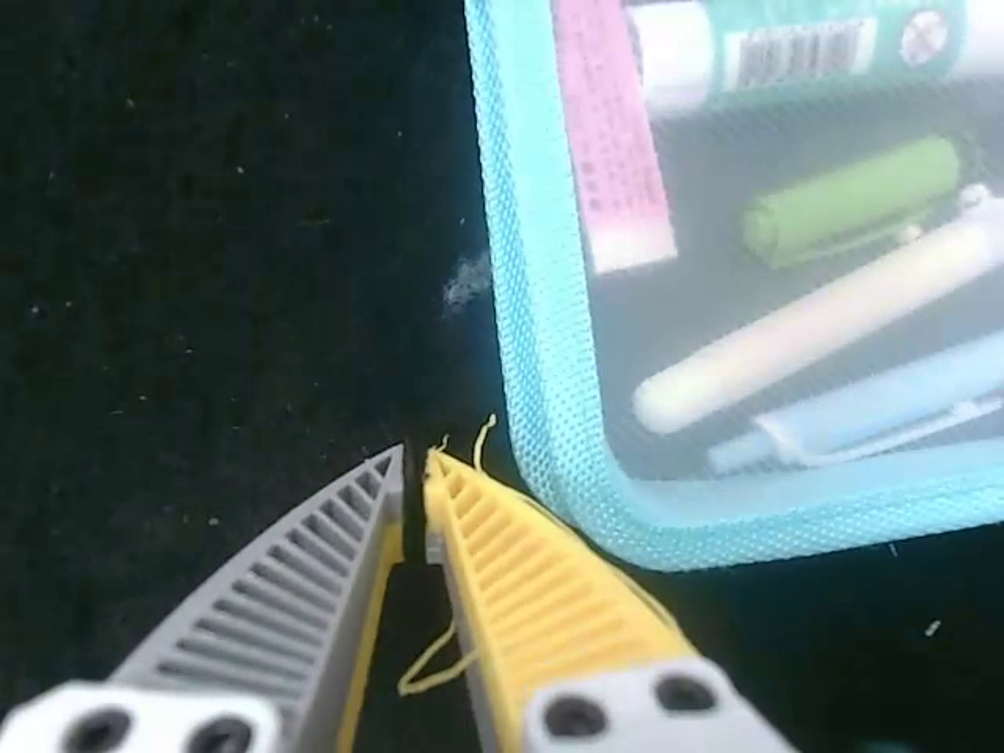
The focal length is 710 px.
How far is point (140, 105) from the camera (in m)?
0.139
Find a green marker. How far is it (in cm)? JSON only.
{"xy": [851, 198], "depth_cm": 14.4}
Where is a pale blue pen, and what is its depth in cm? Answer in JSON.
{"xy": [879, 411], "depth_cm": 14.1}
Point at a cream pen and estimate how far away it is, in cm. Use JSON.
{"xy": [816, 322], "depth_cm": 14.2}
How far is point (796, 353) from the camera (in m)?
0.141
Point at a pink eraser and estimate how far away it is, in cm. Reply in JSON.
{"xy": [611, 129], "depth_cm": 13.9}
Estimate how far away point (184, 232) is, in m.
0.139
